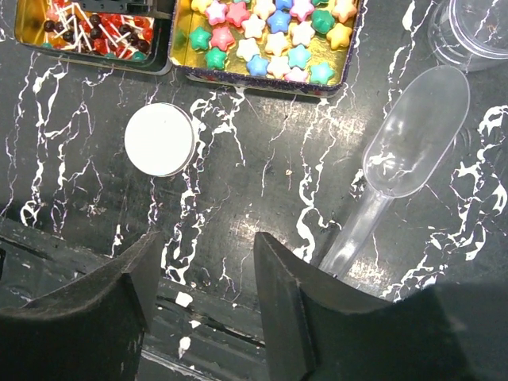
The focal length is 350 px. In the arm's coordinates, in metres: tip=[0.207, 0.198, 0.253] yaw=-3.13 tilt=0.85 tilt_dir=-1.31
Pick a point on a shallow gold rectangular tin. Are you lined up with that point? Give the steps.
Shallow gold rectangular tin: pixel (331, 57)
Spot straight below the gripper: (266, 199)
Gap right in the image ≈ 0.067 m
Gap up in the image ≈ 0.144 m
Image right, in the arm's axes = (cos(yaw), sin(yaw)) = (cos(-3.13), sin(-3.13)) = (-1.000, -0.012)
Image up, in the arm's axes = (-sin(yaw), cos(yaw)) = (0.012, -1.000)
Move = gap right · image right + gap up · image up = 0.067 · (-1.000, -0.012) + 0.144 · (0.012, -1.000) = (-0.065, -0.145) m
New position = tip + move = (0.207, 0.198) + (-0.065, -0.145) = (0.142, 0.053) m
Length of the move = √((-0.065)² + (-0.145)²) = 0.159 m
Lined up (within 0.02 m)? 0.159 ≥ 0.02, so no
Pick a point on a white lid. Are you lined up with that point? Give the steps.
White lid: pixel (158, 131)
Spot straight below the gripper: (266, 199)
Gap right in the image ≈ -0.120 m
Gap up in the image ≈ 0.077 m
Image right, in the arm's axes = (cos(yaw), sin(yaw)) = (cos(-3.13), sin(-3.13)) = (-1.000, -0.012)
Image up, in the arm's axes = (-sin(yaw), cos(yaw)) = (0.012, -1.000)
Move = gap right · image right + gap up · image up = -0.120 · (-1.000, -0.012) + 0.077 · (0.012, -1.000) = (0.121, -0.076) m
New position = tip + move = (0.207, 0.198) + (0.121, -0.076) = (0.328, 0.122) m
Length of the move = √(0.121² + (-0.076)²) = 0.143 m
Lined up (within 0.02 m)? 0.143 ≥ 0.02, so no
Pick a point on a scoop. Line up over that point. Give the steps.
Scoop: pixel (406, 150)
Spot straight below the gripper: (266, 199)
Gap right in the image ≈ 0.139 m
Gap up in the image ≈ 0.050 m
Image right, in the arm's axes = (cos(yaw), sin(yaw)) = (cos(-3.13), sin(-3.13)) = (-1.000, -0.012)
Image up, in the arm's axes = (-sin(yaw), cos(yaw)) = (0.012, -1.000)
Move = gap right · image right + gap up · image up = 0.139 · (-1.000, -0.012) + 0.050 · (0.012, -1.000) = (-0.138, -0.052) m
New position = tip + move = (0.207, 0.198) + (-0.138, -0.052) = (0.069, 0.146) m
Length of the move = √((-0.138)² + (-0.052)²) = 0.147 m
Lined up before moving (within 0.02 m)? 0.147 ≥ 0.02, so no
